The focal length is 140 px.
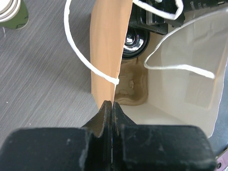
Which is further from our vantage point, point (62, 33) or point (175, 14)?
point (62, 33)

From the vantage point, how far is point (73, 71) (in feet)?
1.176

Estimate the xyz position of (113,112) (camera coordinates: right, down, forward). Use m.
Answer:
(0.000, 0.020, 0.108)

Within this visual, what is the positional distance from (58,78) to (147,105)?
22.7 centimetres

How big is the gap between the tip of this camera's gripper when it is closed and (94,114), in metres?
0.255

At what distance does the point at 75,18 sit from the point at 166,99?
285mm

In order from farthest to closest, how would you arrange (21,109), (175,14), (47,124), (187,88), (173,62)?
(47,124)
(21,109)
(173,62)
(187,88)
(175,14)

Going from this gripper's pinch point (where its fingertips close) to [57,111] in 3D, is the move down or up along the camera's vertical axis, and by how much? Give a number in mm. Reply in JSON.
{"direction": "down", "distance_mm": 46}

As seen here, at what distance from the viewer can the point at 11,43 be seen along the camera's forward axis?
0.309 metres

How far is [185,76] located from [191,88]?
0.023 metres

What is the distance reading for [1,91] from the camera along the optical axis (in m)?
0.317

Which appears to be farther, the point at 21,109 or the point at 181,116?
the point at 21,109

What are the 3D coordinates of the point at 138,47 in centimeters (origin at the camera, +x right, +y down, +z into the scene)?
(4.6, -7.4, 26.5)

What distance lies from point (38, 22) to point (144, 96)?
302mm

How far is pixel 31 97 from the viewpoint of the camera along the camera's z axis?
337 mm

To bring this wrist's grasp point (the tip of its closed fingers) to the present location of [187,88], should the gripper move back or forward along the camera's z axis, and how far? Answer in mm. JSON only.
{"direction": "forward", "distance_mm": 73}

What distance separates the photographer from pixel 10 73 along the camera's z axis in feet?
1.040

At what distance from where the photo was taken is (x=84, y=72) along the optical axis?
36.7cm

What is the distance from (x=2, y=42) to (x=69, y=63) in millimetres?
146

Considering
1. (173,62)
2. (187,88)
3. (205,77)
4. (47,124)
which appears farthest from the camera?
(47,124)

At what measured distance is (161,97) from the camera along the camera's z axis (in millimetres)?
286

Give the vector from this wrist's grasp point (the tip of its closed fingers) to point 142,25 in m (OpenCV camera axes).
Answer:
(0.038, -0.094, 0.024)

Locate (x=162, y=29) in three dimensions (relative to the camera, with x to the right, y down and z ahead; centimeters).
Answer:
(7.0, -8.3, 20.3)

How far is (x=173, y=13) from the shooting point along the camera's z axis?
156 mm

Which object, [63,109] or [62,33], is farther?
[63,109]

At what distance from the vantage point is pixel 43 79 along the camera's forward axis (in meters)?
0.339

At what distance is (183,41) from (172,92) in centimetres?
9.0
